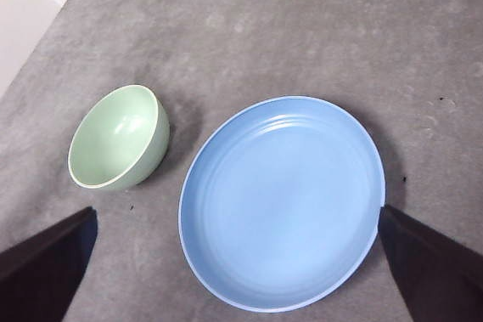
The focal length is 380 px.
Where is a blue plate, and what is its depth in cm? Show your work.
Position in the image: (284, 189)
Opposite edges: (281, 98), (281, 310)
Size in pixels = 310 - 98 = 212 px
Real size ≈ 19.4 cm
Distance = focal length × real size / size in pixels = 380 × 19.4 / 212 = 34.8 cm
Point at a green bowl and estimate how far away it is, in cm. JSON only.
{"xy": [120, 140], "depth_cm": 52.4}
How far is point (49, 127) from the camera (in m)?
0.628
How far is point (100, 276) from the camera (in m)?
0.425
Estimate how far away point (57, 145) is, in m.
0.594
